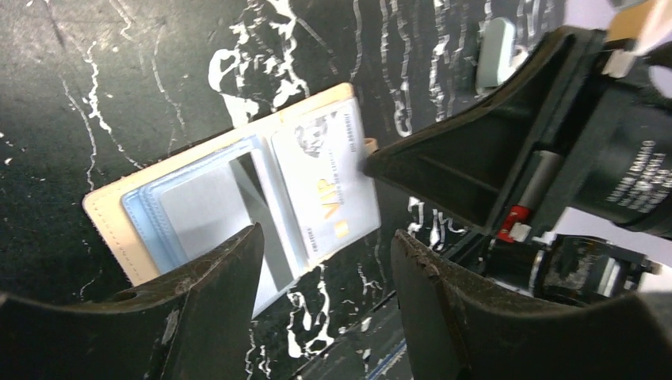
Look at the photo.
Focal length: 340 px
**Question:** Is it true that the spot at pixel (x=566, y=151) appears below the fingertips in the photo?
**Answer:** no

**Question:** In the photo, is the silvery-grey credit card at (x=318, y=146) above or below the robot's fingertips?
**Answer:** above

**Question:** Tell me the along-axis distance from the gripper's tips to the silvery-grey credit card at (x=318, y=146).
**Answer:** 0.068 meters

